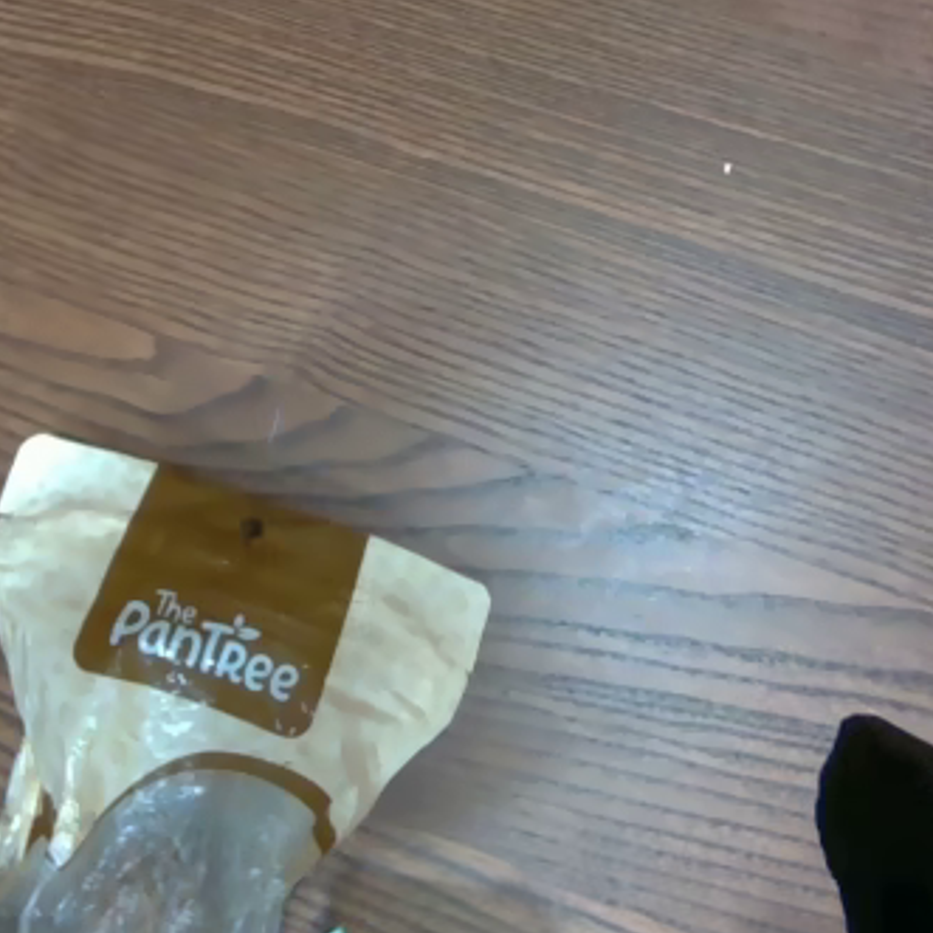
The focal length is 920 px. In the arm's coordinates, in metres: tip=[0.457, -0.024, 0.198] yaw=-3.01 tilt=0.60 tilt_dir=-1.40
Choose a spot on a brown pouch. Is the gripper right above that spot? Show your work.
Brown pouch: at (221, 658)
Going straight down, the gripper lands at: (389, 636)
Gap right in the picture ~ -0.046 m
Gap up in the picture ~ -0.005 m
Picture right, in the arm's axes = (cos(yaw), sin(yaw)) = (cos(-3.01), sin(-3.01)) = (-0.991, -0.131)
Picture up, in the arm's axes = (-sin(yaw), cos(yaw)) = (0.131, -0.991)
Move = gap right * picture right + gap up * picture up = -0.046 * (-0.991, -0.131) + (-0.005) * (0.131, -0.991) = (0.045, 0.011) m
Target = tip + move = (0.457, -0.024) + (0.045, 0.011) = (0.502, -0.013) m
Length of the move = sqrt(0.045**2 + 0.011**2) = 0.046 m
Lined up (within 0.02 m)? 0.046 >= 0.02, so no
